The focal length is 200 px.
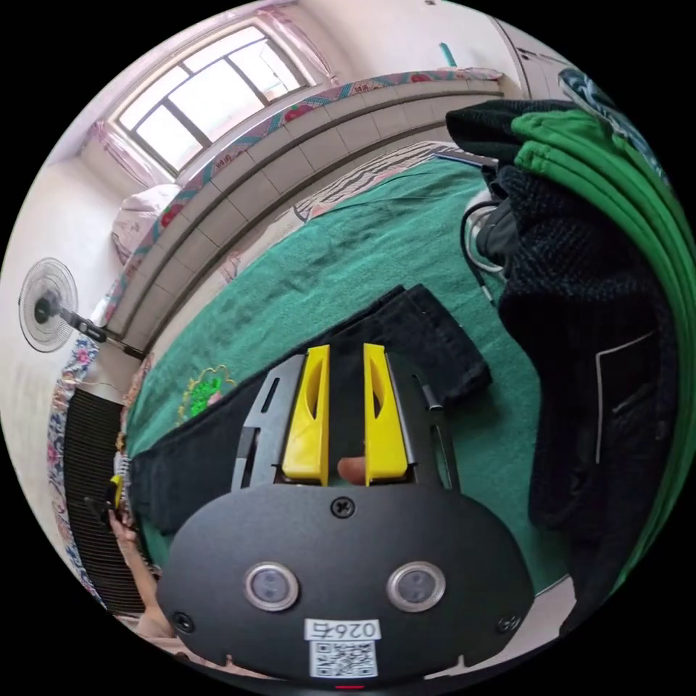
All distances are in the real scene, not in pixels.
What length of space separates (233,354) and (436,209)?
1.608ft

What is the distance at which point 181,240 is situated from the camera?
2.781ft

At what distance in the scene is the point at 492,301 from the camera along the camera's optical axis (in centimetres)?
21.3

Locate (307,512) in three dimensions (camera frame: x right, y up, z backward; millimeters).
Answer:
(-10, -42, -43)

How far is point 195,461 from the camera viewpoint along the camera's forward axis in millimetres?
322

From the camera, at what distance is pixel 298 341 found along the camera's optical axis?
309 mm

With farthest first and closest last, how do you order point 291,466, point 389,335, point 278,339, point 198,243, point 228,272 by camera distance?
point 198,243, point 228,272, point 278,339, point 389,335, point 291,466

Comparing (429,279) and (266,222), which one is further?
(266,222)

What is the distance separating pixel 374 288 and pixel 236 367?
0.942 ft

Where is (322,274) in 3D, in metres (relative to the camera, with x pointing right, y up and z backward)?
(-0.044, 0.148, -0.364)

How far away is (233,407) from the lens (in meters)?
0.318

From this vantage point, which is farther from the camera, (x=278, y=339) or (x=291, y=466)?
(x=278, y=339)

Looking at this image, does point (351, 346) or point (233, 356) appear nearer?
point (351, 346)

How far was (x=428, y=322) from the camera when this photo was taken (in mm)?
220

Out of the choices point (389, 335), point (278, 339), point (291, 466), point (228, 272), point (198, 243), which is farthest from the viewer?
point (198, 243)

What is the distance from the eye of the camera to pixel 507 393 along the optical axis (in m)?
0.175

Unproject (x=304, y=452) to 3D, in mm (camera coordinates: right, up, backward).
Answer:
(-14, -34, -65)

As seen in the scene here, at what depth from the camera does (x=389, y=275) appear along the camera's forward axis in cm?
29.1

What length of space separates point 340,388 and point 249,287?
0.353 metres

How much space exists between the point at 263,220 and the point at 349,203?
3.017 feet

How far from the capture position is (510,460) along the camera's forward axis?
0.149 metres

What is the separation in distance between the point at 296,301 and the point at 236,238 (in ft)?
3.497

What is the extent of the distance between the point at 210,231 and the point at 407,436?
139.3 centimetres
